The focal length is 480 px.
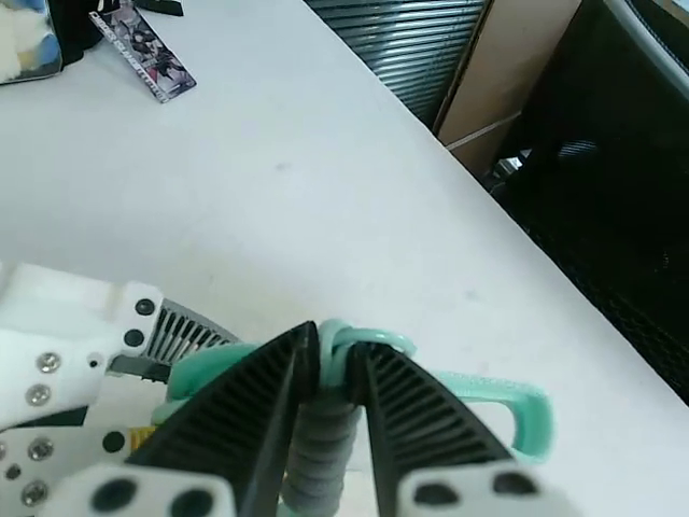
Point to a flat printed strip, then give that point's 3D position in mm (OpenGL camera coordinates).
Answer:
(145, 49), at (-211, 211, -490)

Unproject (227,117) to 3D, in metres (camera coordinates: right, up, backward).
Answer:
(-0.131, 0.145, -0.499)

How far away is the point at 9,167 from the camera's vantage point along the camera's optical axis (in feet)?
1.281

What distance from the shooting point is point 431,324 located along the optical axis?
1.410 ft

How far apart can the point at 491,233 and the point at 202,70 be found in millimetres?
359

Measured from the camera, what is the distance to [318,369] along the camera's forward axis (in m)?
0.134

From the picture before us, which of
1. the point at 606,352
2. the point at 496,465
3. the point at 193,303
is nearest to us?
the point at 496,465

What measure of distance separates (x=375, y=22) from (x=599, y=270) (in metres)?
0.687

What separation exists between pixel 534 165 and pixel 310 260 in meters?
0.427

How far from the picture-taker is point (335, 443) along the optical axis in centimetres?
13.9

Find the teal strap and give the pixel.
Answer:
[474, 393]

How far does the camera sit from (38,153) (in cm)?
40.6

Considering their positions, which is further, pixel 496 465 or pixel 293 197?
pixel 293 197

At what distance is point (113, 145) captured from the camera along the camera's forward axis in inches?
17.13

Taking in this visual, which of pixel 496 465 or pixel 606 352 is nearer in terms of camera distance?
pixel 496 465

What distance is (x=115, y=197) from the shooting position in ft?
1.330

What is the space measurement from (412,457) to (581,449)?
38.7cm

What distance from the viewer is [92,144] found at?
42.9cm

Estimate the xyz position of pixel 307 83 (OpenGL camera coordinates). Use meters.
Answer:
(-0.057, 0.206, -0.571)
